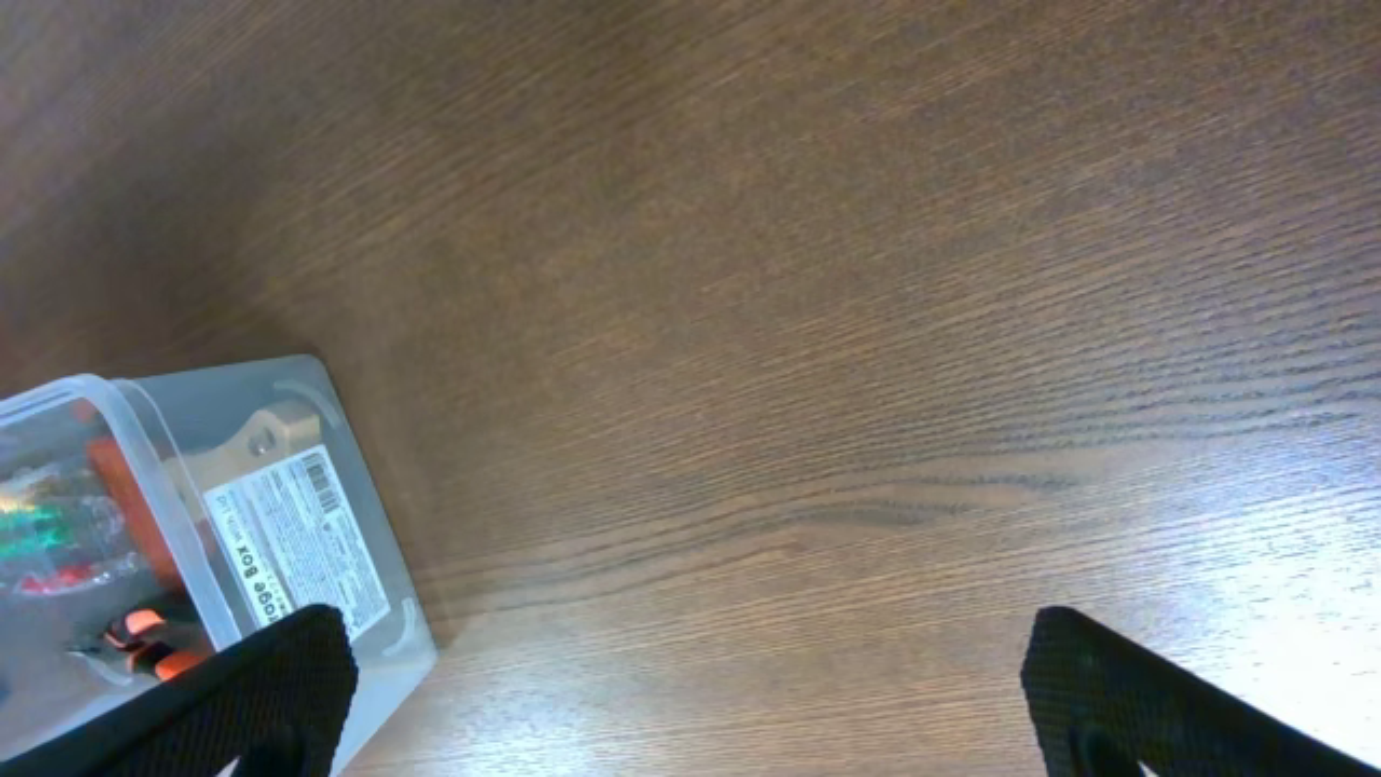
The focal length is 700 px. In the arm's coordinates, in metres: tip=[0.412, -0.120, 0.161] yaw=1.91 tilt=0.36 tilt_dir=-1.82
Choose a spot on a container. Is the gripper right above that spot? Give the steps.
Container: pixel (188, 495)
Going straight down, the gripper lands at: (827, 381)
Error right in the image ≈ -0.209 m
Error up in the image ≈ -0.037 m
Image right, in the arm's axes = (cos(yaw), sin(yaw)) = (cos(1.91), sin(1.91)) = (-0.333, 0.943)
Image up, in the arm's axes = (-sin(yaw), cos(yaw)) = (-0.943, -0.333)
Move = error right · image right + error up · image up = -0.209 · (-0.333, 0.943) + (-0.037) · (-0.943, -0.333) = (0.104, -0.185) m
New position = tip + move = (0.412, -0.120) + (0.104, -0.185) = (0.516, -0.305) m
Distance to move = √(0.104² + (-0.185)²) = 0.212 m
Lined up (within 0.02 m)? 0.212 ≥ 0.02, so no
